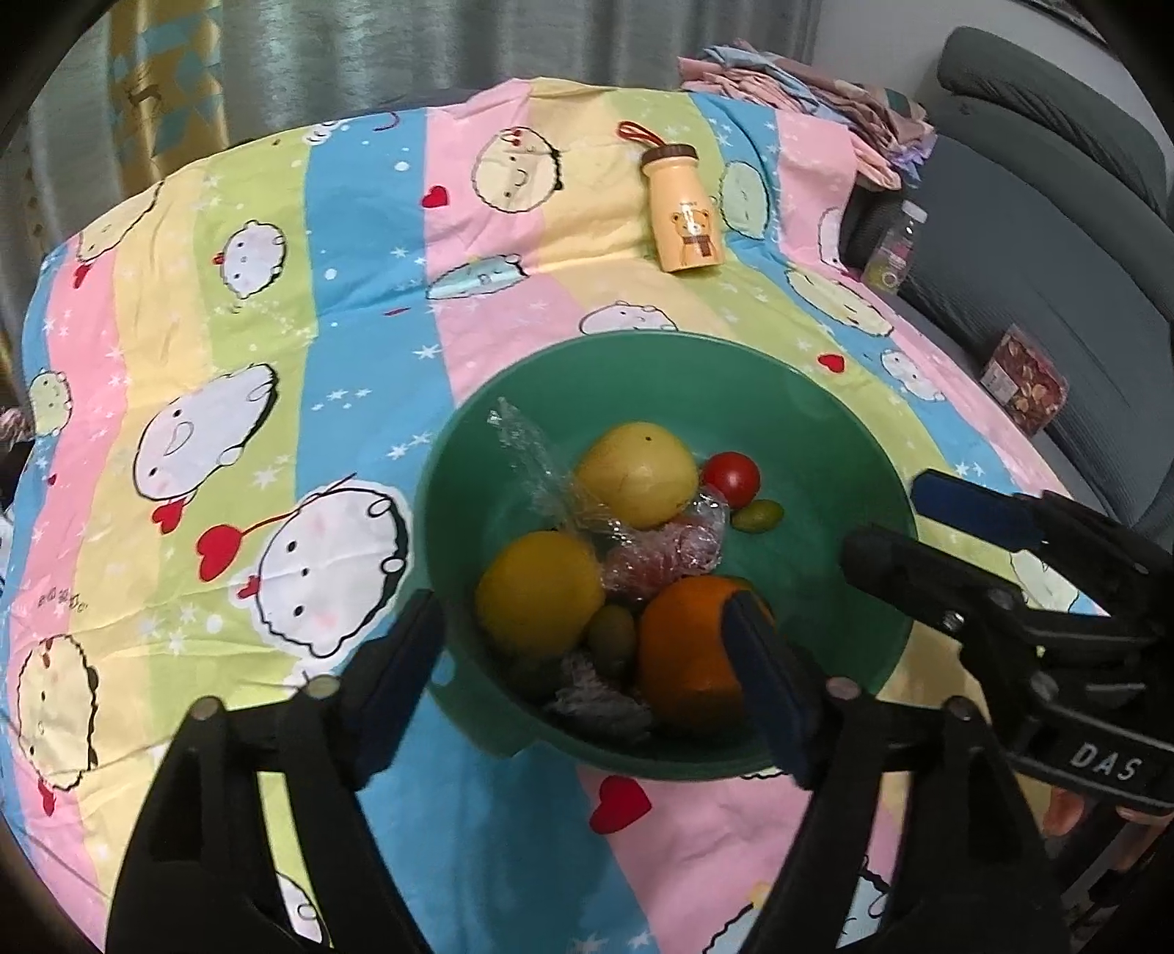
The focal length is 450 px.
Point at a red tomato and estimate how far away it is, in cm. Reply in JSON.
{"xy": [727, 472], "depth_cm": 23.7}
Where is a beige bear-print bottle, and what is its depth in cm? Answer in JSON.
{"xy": [687, 230], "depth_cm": 38.9}
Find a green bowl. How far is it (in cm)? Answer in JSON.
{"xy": [719, 395], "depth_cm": 23.7}
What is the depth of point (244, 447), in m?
0.261
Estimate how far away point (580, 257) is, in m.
0.447
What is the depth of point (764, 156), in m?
0.451
